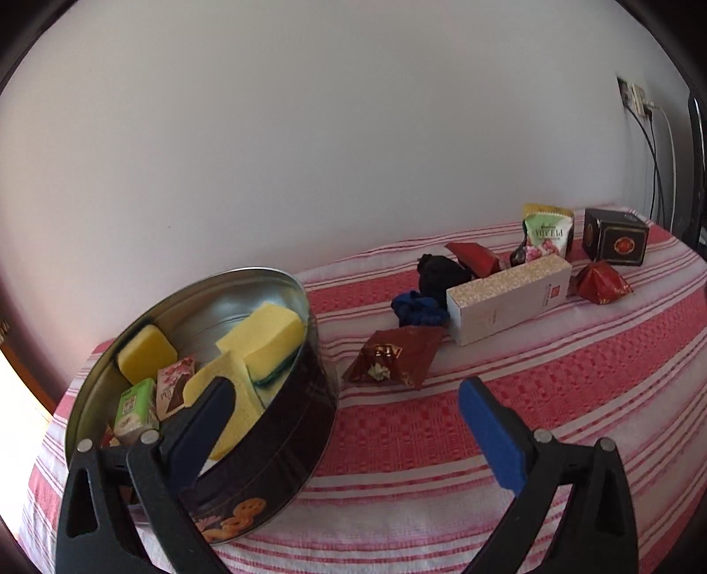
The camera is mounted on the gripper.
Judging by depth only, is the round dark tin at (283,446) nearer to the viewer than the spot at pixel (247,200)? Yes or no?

yes

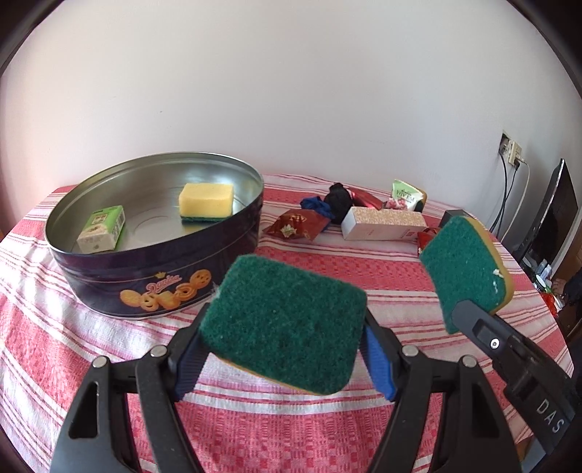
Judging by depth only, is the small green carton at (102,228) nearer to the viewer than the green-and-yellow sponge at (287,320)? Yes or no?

no

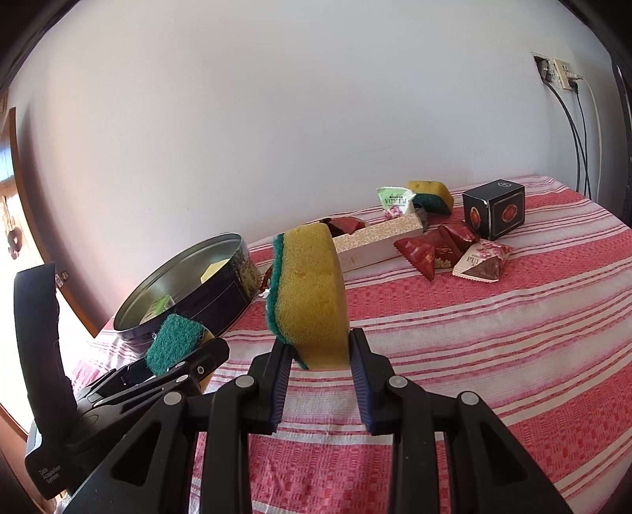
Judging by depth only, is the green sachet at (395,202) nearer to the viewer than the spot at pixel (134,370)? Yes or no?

no

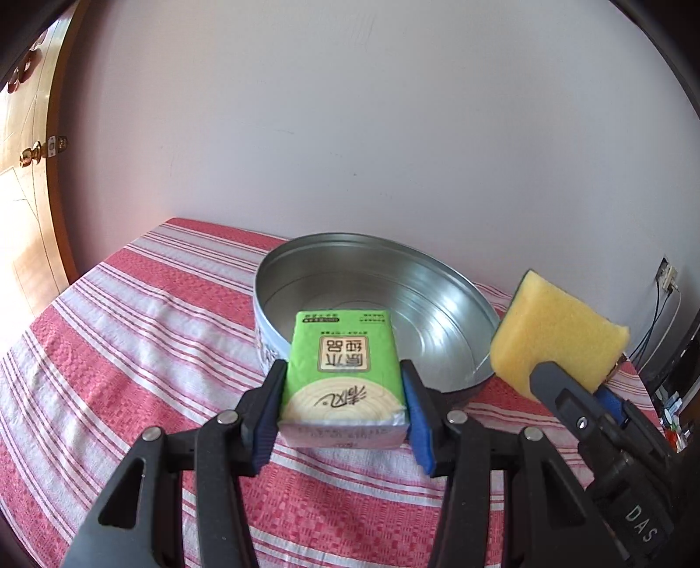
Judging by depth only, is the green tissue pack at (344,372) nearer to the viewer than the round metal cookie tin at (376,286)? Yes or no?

yes

